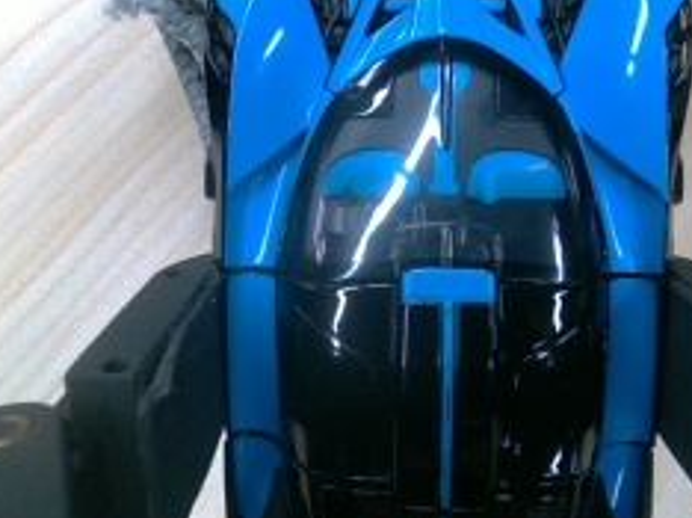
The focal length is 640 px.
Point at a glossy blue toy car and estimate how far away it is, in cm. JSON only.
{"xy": [450, 66], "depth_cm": 7.9}
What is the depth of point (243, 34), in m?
0.08
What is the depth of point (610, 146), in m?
0.08
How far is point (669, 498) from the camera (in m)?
0.16
